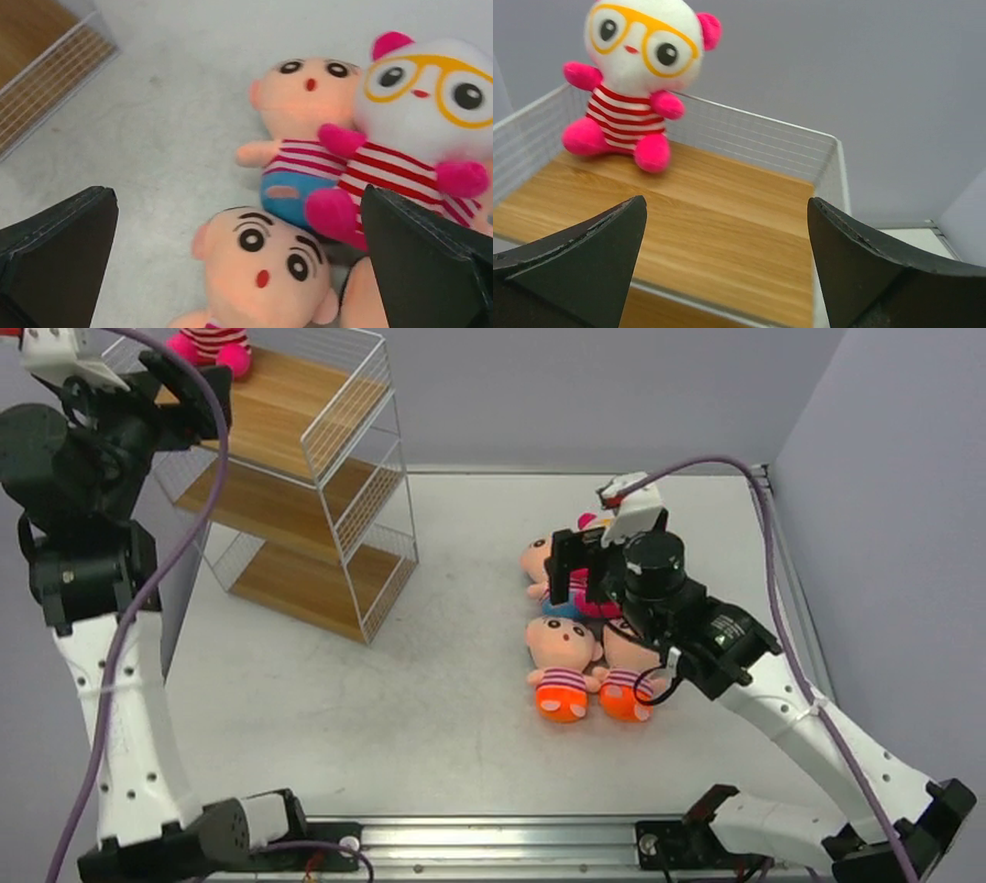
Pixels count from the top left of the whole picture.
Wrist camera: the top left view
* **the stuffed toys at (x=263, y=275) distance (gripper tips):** 21cm
